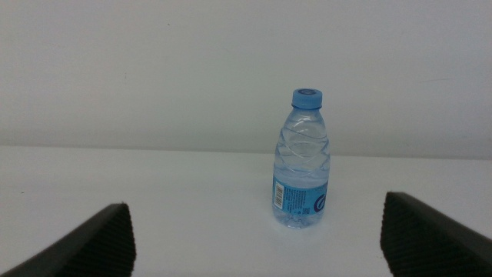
Tell me the distance from the viewpoint to the bottle. (in centimeters) Number only.
37.0
Does the bottle appear on the left or right relative to the tool tip?
right
